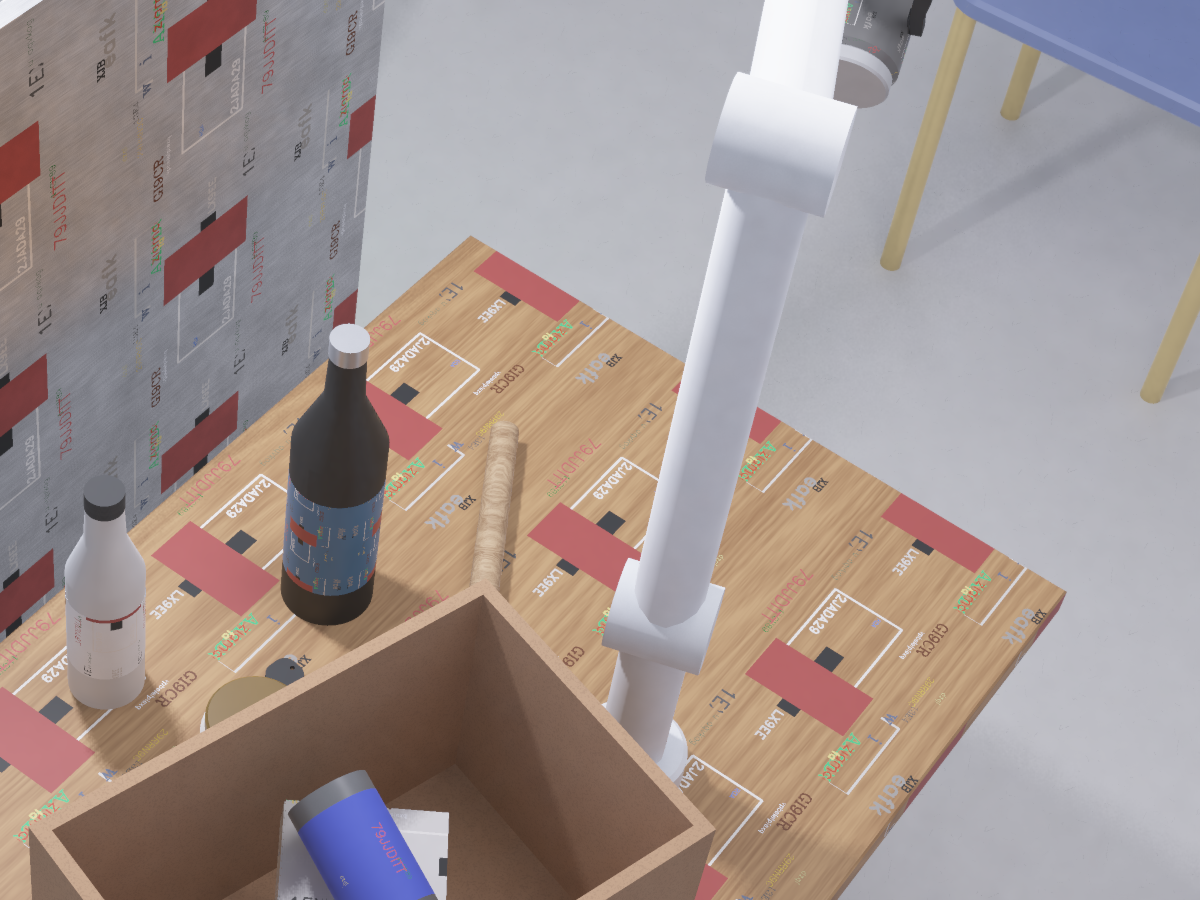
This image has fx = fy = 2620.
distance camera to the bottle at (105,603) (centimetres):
195
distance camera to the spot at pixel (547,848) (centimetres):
199
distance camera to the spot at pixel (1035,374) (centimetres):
335
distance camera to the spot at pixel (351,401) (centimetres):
196
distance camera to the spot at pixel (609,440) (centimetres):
231
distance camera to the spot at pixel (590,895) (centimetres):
174
